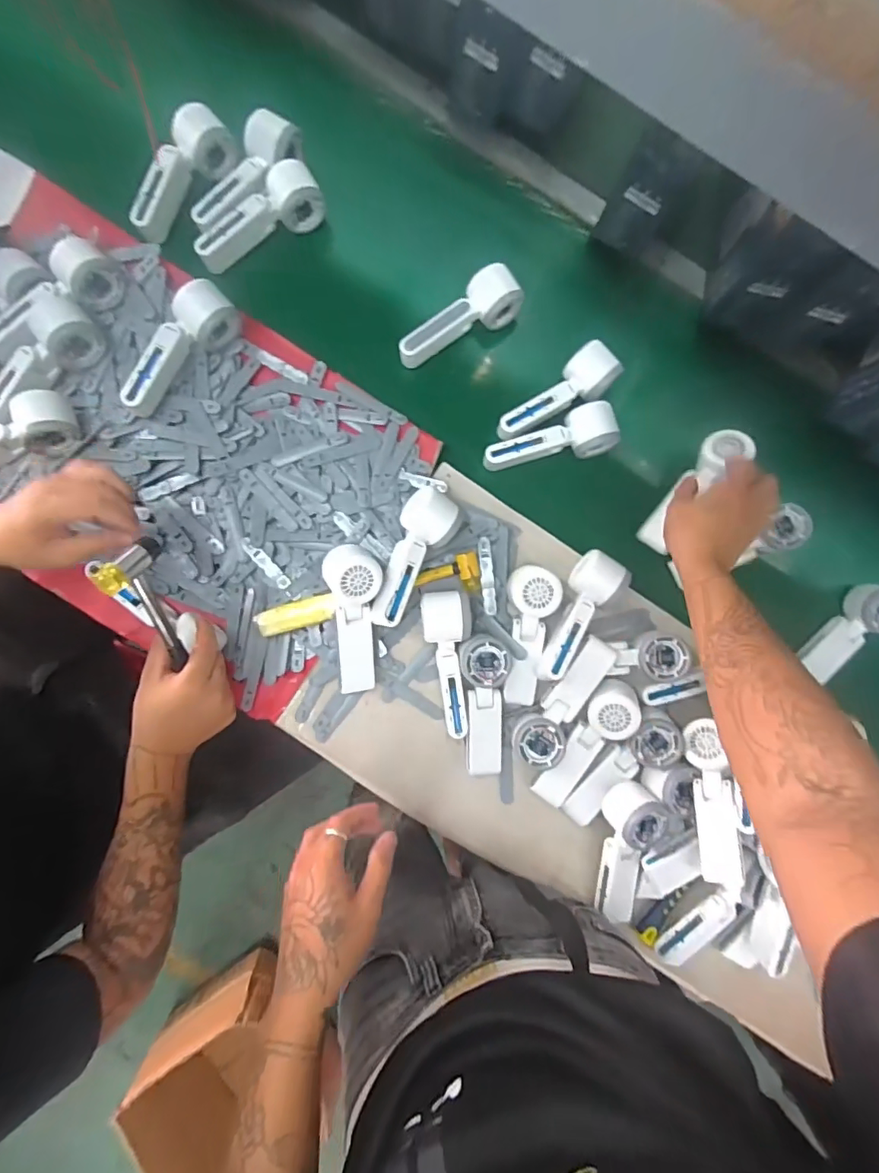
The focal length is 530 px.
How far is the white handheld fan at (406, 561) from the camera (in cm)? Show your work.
Opposite edges: (449, 496), (371, 621)
Real size ≈ 16.9 cm
Size in pixels = sqrt((449 - 371)^2 + (621 - 496)^2) = 147 px
Depth = focal length * real size / size in pixels = 530 * 16.9 / 147 = 60.9 cm
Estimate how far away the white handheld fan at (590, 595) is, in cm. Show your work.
Opposite edges: (619, 563), (539, 677)
Real size ≈ 16.5 cm
Size in pixels = sqrt((619 - 539)^2 + (677 - 563)^2) = 139 px
Depth = focal length * real size / size in pixels = 530 * 16.5 / 139 = 62.9 cm
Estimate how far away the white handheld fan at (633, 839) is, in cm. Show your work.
Opposite edges: (637, 782), (626, 924)
Real size ≈ 16.4 cm
Size in pixels = sqrt((637 - 626)^2 + (924 - 782)^2) = 142 px
Depth = focal length * real size / size in pixels = 530 * 16.4 / 142 = 61.2 cm
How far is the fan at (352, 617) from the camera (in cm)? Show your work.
Opposite edges: (347, 544), (372, 690)
Real size ≈ 17.1 cm
Size in pixels = sqrt((372 - 347)^2 + (690 - 544)^2) = 148 px
Depth = focal length * real size / size in pixels = 530 * 17.1 / 148 = 61.2 cm
